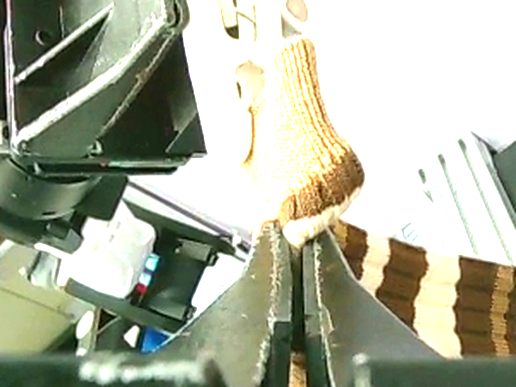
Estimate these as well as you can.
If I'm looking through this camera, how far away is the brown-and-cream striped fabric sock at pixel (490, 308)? Roughly 0.182 m
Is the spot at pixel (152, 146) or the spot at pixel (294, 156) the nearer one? The spot at pixel (294, 156)
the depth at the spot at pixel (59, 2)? Roughly 0.227 m
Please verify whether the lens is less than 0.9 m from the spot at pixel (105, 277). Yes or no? Yes
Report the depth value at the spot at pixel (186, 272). Roughly 0.596 m
